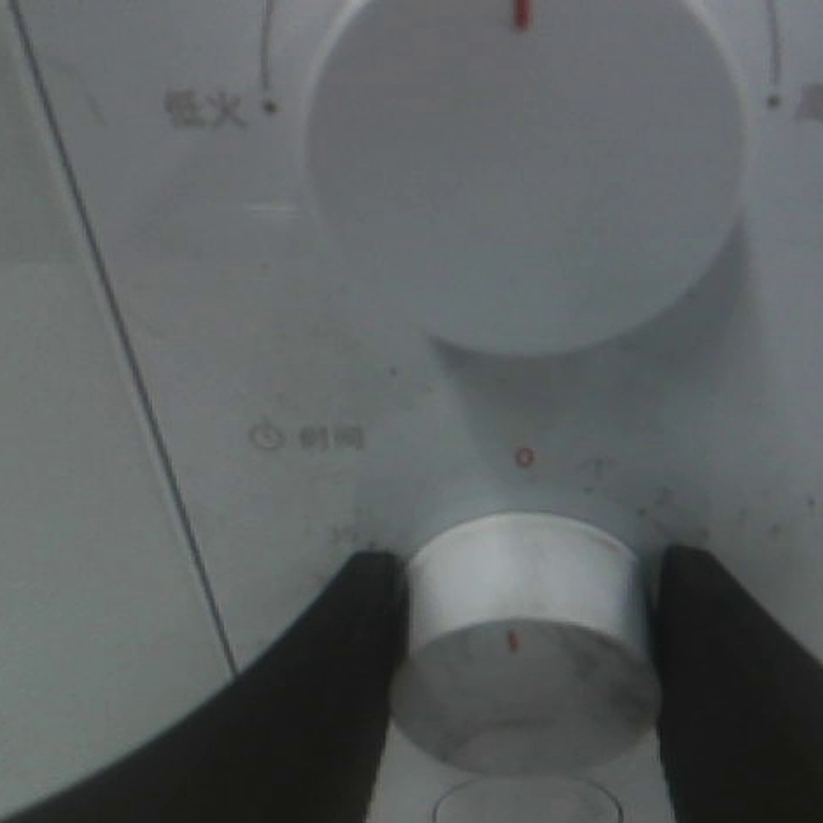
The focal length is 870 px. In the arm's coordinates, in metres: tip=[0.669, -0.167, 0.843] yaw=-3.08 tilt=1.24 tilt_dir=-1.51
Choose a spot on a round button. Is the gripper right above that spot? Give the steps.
Round button: at (526, 182)
Going straight down, the gripper lands at: (524, 614)
Offset right in the picture ≈ -0.001 m
Offset up in the picture ≈ -0.007 m (measured parallel to the ground, though from here the point appears above the landing spot)
Picture right, in the arm's axes = (cos(yaw), sin(yaw)) = (cos(-3.08), sin(-3.08)) = (-0.998, -0.062)
Picture up, in the arm's axes = (-sin(yaw), cos(yaw)) = (0.062, -0.998)
Move = offset right × picture right + offset up × picture up = -0.001 × (-0.998, -0.062) + (-0.007) × (0.062, -0.998) = (0.001, 0.007) m
Target = tip + move = (0.669, -0.167) + (0.001, 0.007) = (0.670, -0.160) m
Length of the move = √(0.001² + 0.007²) = 0.007 m
Lined up (within 0.02 m)? 0.007 < 0.02, so yes
